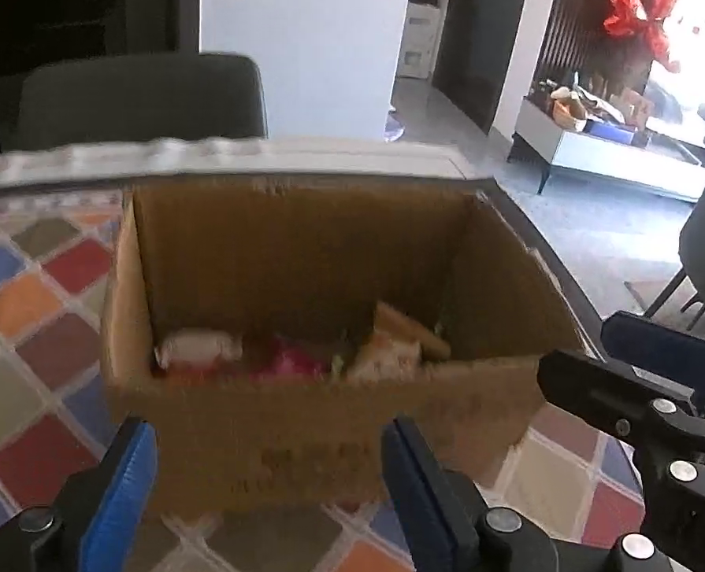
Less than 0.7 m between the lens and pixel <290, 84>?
No.

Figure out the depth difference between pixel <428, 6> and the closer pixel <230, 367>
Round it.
Approximately 2.7 m.

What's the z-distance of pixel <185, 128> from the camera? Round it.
Approximately 0.6 m.

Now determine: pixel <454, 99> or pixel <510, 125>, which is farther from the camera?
Pixel <454, 99>.

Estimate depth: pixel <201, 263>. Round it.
Approximately 0.3 m.

